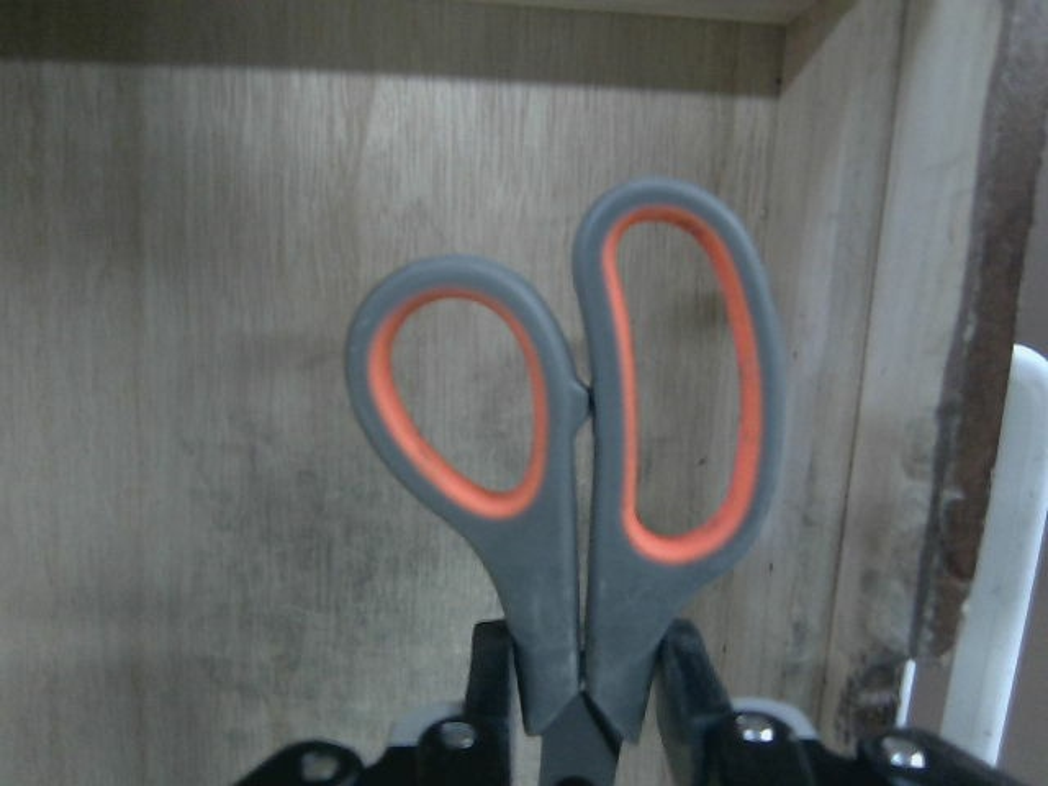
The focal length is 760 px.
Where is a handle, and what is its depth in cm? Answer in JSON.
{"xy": [657, 569], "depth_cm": 14.4}
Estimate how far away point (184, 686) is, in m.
0.203
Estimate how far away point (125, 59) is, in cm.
17.3
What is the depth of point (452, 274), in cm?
14.0
